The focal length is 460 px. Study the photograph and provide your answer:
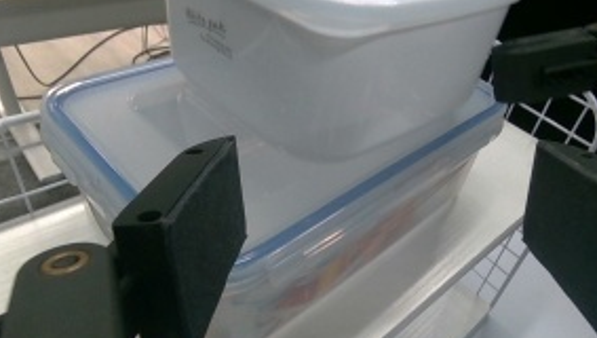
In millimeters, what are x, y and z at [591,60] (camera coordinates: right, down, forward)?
(121, -45, 176)

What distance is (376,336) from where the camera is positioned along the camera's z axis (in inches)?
7.60

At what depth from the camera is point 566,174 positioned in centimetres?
9.0

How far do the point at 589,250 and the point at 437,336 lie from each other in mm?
356

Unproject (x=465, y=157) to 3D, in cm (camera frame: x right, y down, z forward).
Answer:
(8.2, -0.6, 21.7)

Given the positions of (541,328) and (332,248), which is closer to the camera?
(332,248)

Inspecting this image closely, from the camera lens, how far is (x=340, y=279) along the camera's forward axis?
0.673 ft

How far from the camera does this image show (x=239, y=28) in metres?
0.161

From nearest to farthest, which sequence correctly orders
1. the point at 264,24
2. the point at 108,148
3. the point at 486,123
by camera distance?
the point at 264,24 → the point at 108,148 → the point at 486,123

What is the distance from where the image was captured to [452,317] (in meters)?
0.420

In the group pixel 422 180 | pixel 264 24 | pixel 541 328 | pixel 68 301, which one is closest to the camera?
pixel 68 301

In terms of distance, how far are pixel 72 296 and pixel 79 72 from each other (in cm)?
197.3

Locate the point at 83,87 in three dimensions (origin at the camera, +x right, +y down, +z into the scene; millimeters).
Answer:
(-88, -33, 201)

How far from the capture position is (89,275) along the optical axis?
7.1 cm

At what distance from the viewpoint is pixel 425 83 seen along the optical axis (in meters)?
0.177

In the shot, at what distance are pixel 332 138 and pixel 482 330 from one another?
0.357 m

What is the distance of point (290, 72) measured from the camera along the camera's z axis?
153 millimetres

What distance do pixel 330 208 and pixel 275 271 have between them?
3.0 centimetres

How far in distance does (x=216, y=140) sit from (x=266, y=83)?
6.1 cm

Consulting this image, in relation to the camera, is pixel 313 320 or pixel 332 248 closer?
pixel 332 248

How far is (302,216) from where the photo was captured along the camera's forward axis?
15.6 cm

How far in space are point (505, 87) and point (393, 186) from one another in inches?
2.62

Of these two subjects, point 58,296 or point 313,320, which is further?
point 313,320
